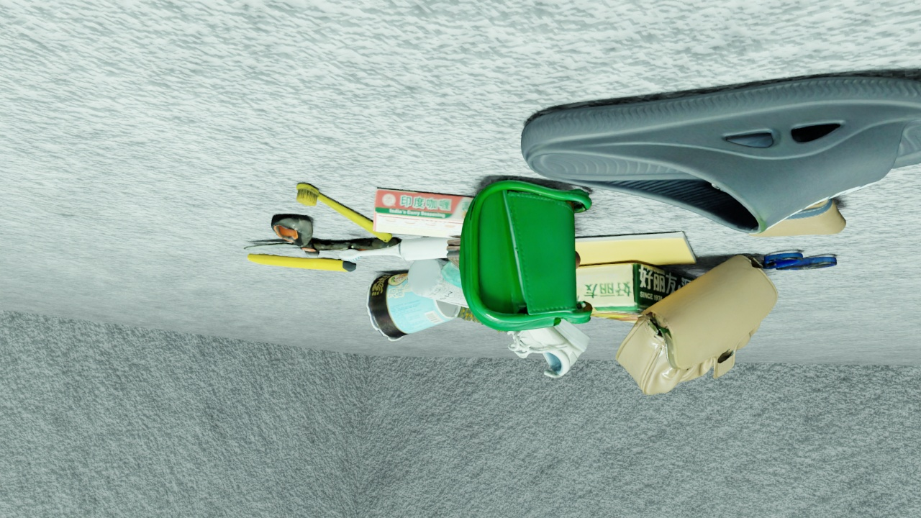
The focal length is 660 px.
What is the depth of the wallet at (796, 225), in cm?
58.0
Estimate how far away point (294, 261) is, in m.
0.88
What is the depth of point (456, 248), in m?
0.68
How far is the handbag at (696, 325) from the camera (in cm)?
82.5
